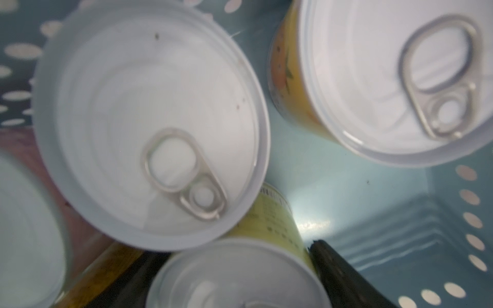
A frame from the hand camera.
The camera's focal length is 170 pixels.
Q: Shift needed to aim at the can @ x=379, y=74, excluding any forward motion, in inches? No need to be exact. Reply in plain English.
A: Approximately 2in to the right and 3in up.
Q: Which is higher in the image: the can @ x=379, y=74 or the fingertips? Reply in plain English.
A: In the image, the can @ x=379, y=74 appears higher than the fingertips.
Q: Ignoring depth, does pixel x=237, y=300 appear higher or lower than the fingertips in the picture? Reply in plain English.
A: In the picture, pixel x=237, y=300 appears lower than the fingertips.
